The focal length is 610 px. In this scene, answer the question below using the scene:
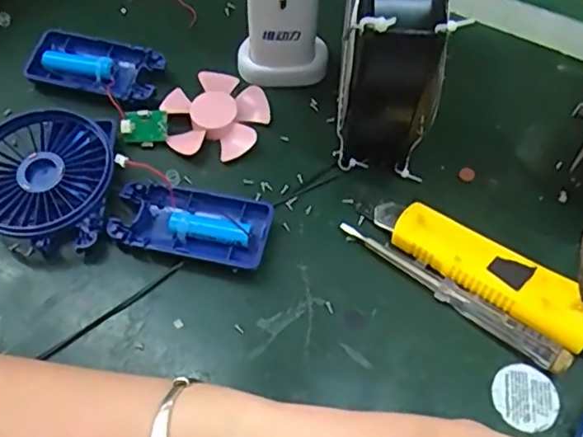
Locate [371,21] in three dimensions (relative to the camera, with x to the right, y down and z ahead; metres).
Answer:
(0.038, -0.095, 0.297)

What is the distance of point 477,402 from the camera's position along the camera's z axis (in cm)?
32.6

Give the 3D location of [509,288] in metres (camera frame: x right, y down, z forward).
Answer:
(0.118, 0.038, 0.338)

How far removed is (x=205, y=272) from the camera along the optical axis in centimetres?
36.0

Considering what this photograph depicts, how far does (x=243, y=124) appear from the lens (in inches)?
15.95

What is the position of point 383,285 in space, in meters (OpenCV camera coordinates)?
(0.053, 0.039, 0.356)

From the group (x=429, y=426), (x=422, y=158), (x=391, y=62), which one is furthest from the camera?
(x=422, y=158)

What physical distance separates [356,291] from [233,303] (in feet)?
0.23

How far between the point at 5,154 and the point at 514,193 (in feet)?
1.07

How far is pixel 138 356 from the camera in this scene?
0.34 metres

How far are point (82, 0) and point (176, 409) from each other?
359 millimetres

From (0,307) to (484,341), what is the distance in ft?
0.90

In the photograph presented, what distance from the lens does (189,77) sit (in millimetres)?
422

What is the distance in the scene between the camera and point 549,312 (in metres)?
0.33

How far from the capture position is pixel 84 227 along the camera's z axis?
0.36 m

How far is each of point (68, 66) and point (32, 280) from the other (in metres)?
0.16

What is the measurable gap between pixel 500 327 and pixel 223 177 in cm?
18.6

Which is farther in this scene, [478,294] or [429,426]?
[478,294]

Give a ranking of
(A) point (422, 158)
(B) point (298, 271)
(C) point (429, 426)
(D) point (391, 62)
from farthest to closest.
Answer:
(A) point (422, 158), (B) point (298, 271), (D) point (391, 62), (C) point (429, 426)

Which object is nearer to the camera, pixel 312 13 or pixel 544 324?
pixel 544 324

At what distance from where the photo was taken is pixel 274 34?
392 millimetres

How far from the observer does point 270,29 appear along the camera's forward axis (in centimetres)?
38.9

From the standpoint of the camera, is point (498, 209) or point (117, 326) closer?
point (117, 326)
